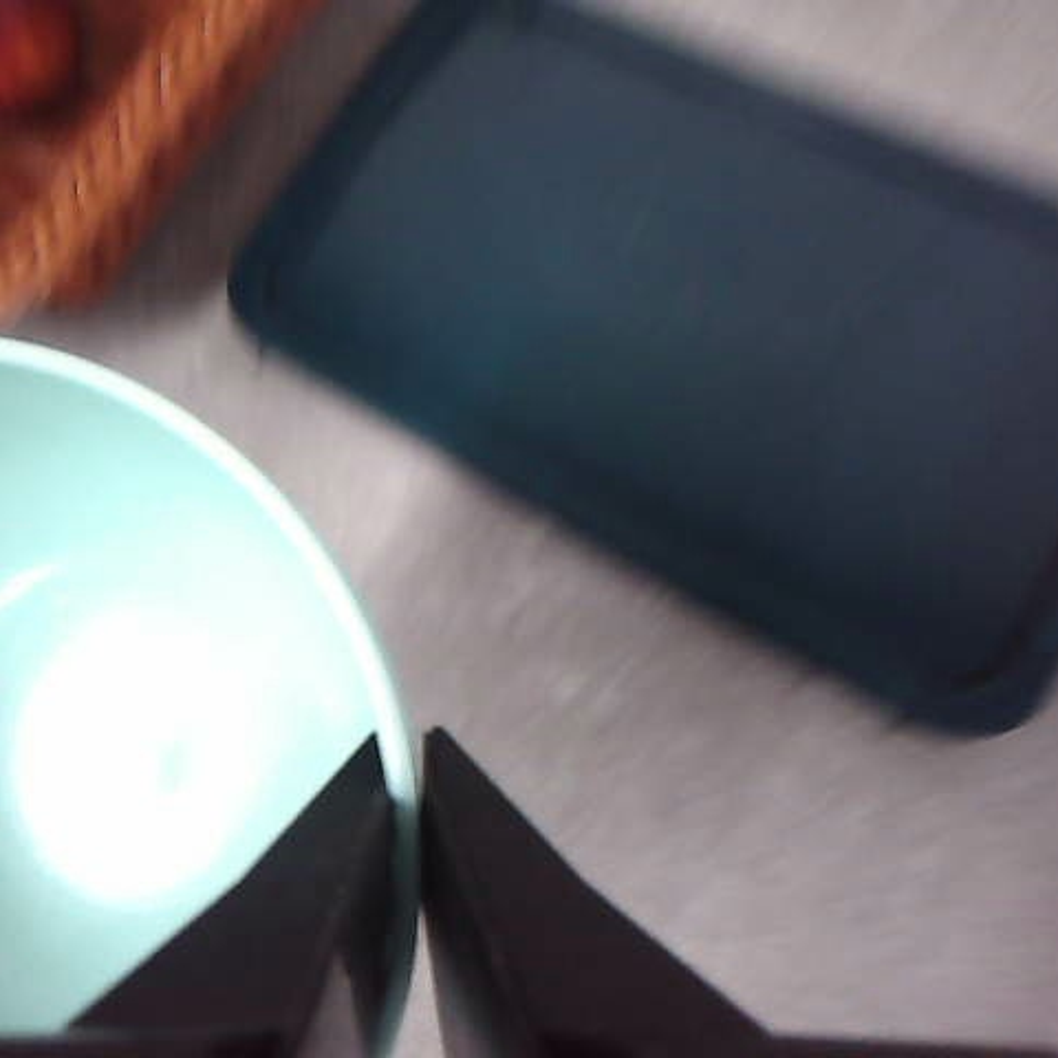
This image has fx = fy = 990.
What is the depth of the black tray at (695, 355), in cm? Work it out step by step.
Real size ≈ 15.7 cm
Edge pixels: (601, 548), (845, 119)
Size in pixels = √((845 - 601)² + (548 - 119)²) = 494 px
Depth = focal length · real size / size in pixels = 990 · 15.7 / 494 = 31.5 cm
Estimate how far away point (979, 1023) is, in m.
0.24
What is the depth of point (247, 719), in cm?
15.9
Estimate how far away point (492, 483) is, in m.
0.30
